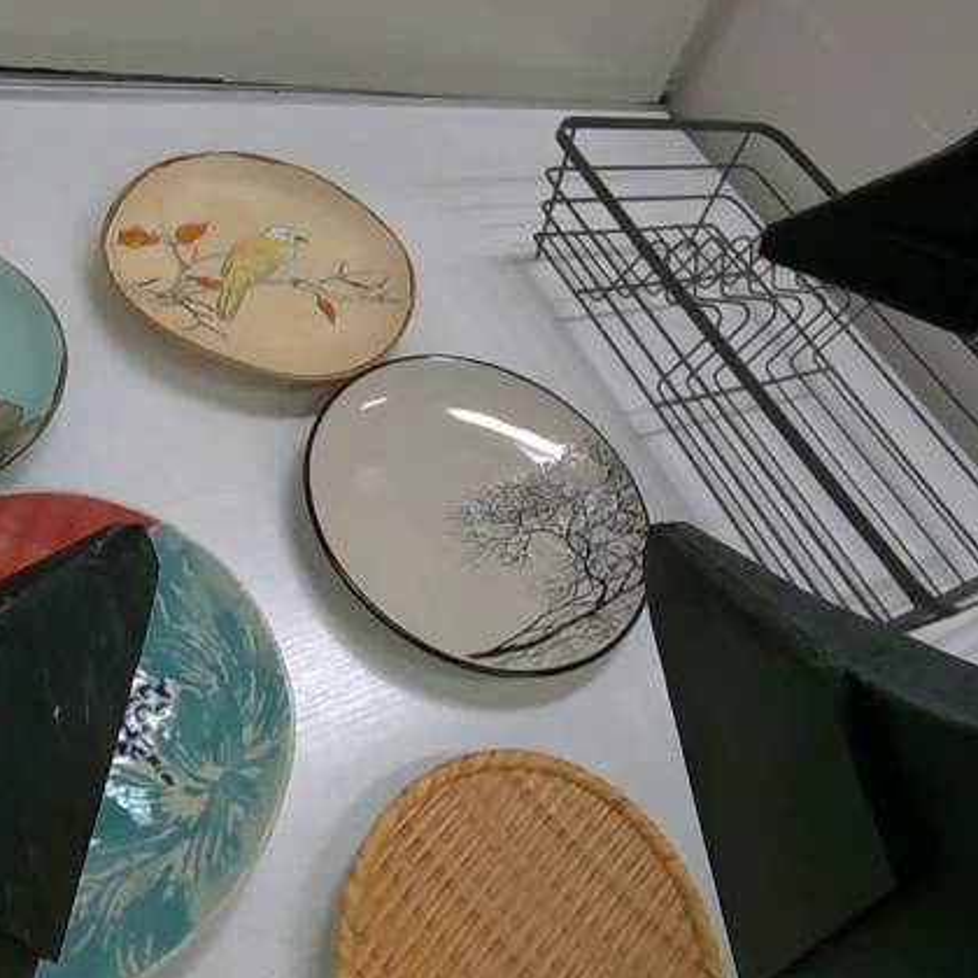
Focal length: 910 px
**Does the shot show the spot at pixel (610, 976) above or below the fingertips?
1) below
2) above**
1

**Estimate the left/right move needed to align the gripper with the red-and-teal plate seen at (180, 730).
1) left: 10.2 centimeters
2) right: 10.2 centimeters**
1

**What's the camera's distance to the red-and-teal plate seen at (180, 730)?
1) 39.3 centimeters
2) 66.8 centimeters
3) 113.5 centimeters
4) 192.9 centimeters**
1

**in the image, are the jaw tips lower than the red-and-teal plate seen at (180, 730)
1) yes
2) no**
2

